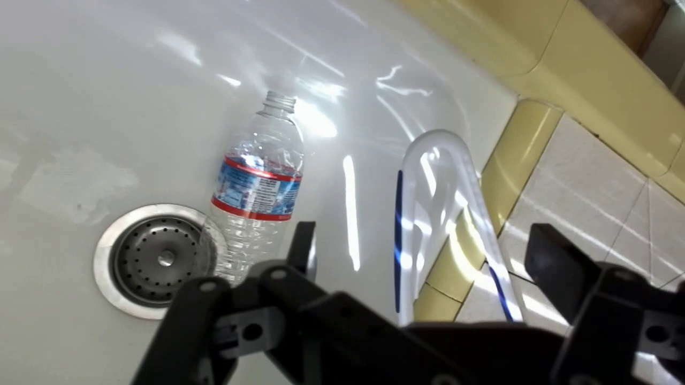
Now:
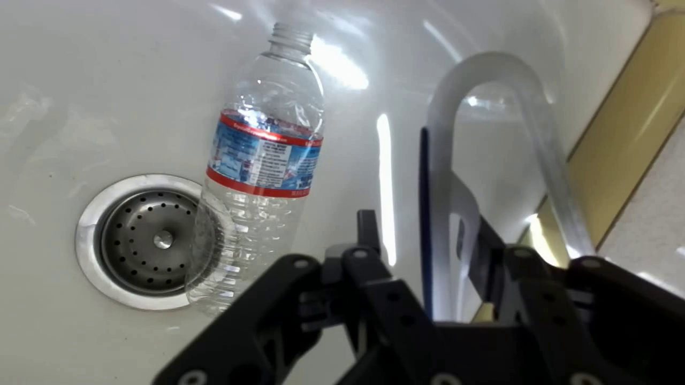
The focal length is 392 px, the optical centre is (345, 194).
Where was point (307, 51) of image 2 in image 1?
[291, 111]
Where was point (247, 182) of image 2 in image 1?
[245, 208]
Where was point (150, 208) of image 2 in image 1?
[153, 232]
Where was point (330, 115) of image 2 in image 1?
[307, 157]
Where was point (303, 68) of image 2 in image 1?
[289, 123]
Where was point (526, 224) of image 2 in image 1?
[447, 235]
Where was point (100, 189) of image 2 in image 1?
[117, 216]
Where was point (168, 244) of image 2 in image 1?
[169, 262]
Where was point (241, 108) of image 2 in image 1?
[243, 153]
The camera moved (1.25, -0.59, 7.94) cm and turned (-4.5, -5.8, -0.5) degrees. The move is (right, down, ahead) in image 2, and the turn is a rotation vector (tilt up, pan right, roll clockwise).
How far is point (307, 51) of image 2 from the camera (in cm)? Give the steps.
Same point in image 1: (291, 111)
Lens distortion: small
Corrected for the turn = (291, 111) rotated by (4.5, 5.8, 0.5) degrees = (331, 79)
Shift in y = 79 − 51 = 28 px
Pixels from centre = 79 − 194 = -115 px
Depth = (focal length × move down − pixels from centre × move ahead) / shift = (392 × (-0.59) − (-115) × 7.94) / 28 = (-231.28 − (-913.1)) / 28 = 681.82 / 28 = 24.4 cm
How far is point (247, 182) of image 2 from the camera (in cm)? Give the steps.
Same point in image 1: (245, 208)
Lens distortion: small
Corrected for the turn = (245, 208) rotated by (4.5, 5.8, 0.5) degrees = (286, 177)
Shift in x = 286 − 247 = 39 px
Pixels from centre = 286 − 345 = -59 px
Depth = (focal length × move right − pixels from centre × move ahead) / shift = (392 × 1.25 − (-59) × 7.94) / 39 = (490 − (-468.46)) / 39 = 958.46 / 39 = 24.6 cm
